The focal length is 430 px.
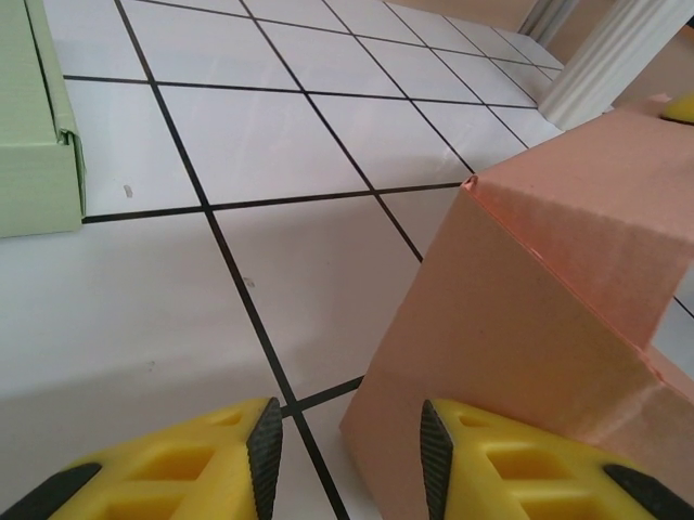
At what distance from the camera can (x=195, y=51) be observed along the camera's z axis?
280 millimetres

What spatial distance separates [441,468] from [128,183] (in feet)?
0.578

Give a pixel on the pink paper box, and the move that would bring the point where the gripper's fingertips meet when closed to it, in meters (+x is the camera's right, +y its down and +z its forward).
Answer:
(519, 324), offset (0.030, -0.023, -0.016)

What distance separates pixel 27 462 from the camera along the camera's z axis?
11.7cm

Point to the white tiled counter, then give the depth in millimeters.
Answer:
(162, 314), 158 millimeters

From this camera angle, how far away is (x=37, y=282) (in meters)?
0.148

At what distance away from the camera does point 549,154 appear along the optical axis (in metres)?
0.098

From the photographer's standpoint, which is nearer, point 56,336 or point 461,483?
point 461,483

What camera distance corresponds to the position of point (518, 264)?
78mm

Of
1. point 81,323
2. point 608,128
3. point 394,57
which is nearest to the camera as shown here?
point 608,128

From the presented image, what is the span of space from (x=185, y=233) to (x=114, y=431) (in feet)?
0.279

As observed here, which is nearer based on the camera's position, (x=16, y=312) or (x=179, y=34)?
(x=16, y=312)

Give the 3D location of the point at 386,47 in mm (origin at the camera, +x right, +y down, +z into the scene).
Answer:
(40, -207, 409)

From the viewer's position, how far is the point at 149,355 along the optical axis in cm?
14.7

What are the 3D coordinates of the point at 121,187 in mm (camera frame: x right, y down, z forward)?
(-98, -33, 187)

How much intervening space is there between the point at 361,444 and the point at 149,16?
0.301 meters

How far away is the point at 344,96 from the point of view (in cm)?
31.5

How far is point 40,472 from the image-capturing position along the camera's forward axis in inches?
4.57

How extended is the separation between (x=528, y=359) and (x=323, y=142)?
0.217 m
